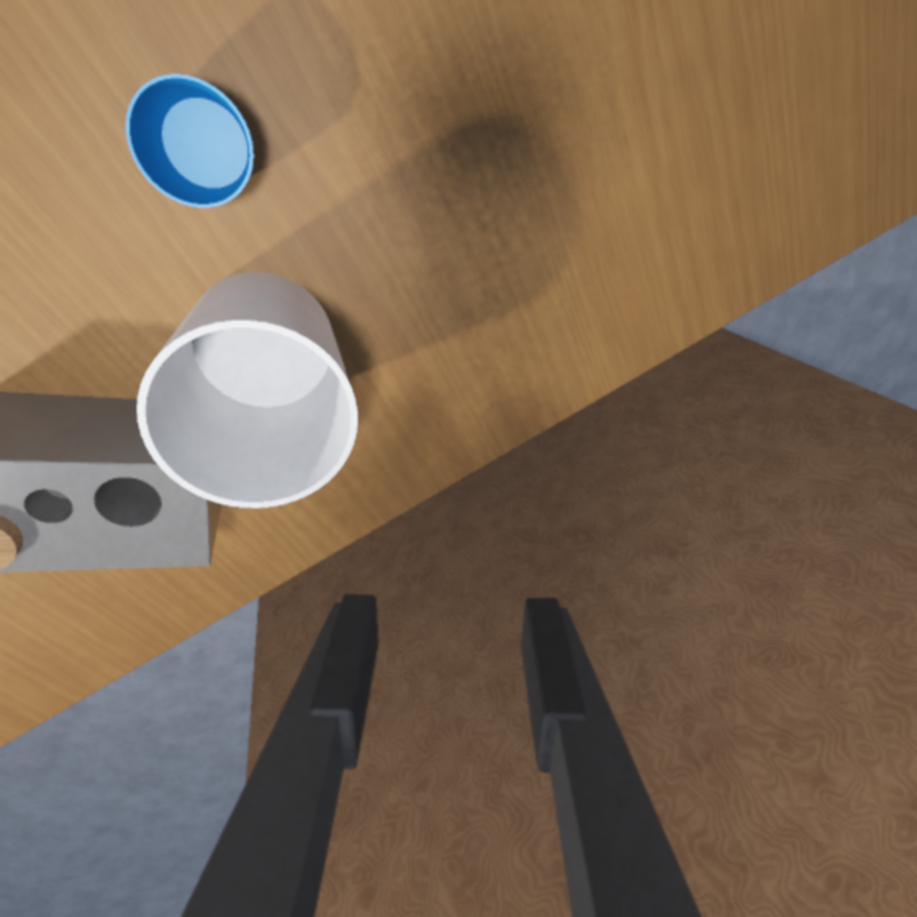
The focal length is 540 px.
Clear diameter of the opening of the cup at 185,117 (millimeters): 47 mm
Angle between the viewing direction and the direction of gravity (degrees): 33 deg
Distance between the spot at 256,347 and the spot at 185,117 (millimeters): 116 mm
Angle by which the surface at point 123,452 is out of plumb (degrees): 0 deg
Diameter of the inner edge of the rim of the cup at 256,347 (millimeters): 82 mm
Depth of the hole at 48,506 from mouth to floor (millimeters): 23 mm
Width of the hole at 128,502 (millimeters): 30 mm
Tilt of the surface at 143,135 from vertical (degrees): 4 deg
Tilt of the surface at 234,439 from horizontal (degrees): 88 deg
